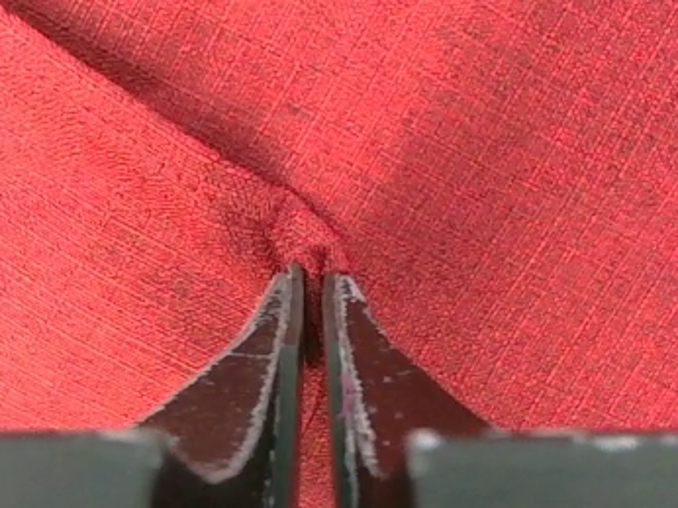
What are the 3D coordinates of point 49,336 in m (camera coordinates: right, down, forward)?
(-0.058, 0.016, 0.153)

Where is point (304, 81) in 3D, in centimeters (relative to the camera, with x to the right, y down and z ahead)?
(-0.7, -3.4, 15.0)

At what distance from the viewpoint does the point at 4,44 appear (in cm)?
14.8

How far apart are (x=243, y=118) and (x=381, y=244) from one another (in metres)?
0.037

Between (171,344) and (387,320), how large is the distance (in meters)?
0.043

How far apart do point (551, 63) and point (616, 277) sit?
0.160ft

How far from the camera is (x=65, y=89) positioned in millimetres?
148

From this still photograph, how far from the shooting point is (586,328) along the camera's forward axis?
0.165 meters

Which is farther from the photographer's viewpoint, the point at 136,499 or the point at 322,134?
the point at 322,134

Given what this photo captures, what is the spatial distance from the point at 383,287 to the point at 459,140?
0.033 metres

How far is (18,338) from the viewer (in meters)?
0.153

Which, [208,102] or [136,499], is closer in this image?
[136,499]

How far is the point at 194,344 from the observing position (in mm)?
155

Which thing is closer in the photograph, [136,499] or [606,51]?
[136,499]

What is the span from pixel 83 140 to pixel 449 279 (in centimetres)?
7.8

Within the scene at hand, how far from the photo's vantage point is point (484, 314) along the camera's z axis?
157mm

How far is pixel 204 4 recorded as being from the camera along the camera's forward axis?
0.149 meters

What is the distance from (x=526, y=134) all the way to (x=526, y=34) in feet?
0.065

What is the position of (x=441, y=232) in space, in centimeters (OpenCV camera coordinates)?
(2.1, -0.5, 15.4)

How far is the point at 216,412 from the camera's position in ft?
0.278

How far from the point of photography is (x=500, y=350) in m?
0.158
